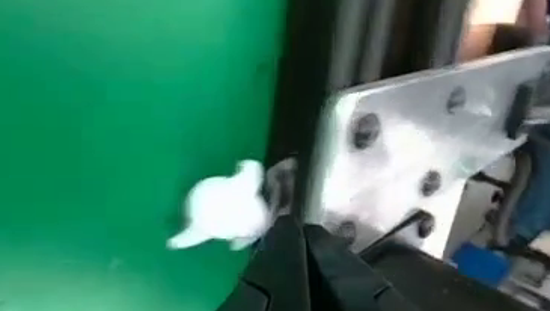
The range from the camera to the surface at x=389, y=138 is 15.2 cm.
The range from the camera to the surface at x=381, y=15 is 13.9 cm.
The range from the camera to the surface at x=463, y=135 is 19.2 cm.
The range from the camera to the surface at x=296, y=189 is 14.2 cm.
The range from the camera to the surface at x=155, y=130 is 10.8 cm.
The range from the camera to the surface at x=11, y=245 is 9.0 cm.
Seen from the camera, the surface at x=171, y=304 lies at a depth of 12.9 cm.
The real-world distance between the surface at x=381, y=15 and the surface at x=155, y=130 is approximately 7.3 cm.
